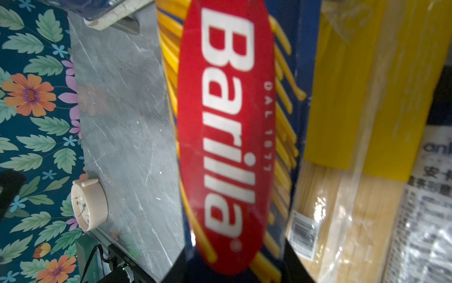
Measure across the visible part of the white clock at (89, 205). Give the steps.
Actual size ≈ 12.2 cm
Endpoints: (85, 179), (94, 228)
Size in pixels = √((94 - 85)² + (228 - 179)²) = 50 px
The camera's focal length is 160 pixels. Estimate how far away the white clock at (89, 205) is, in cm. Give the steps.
Depth = focal length × actual size / size in pixels = 160 × 12.2 / 50 = 39.0 cm
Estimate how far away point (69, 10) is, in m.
0.193
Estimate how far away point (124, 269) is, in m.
0.370
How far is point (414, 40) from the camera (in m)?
0.095
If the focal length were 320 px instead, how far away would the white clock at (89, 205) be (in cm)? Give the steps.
Depth = focal length × actual size / size in pixels = 320 × 12.2 / 50 = 78.1 cm
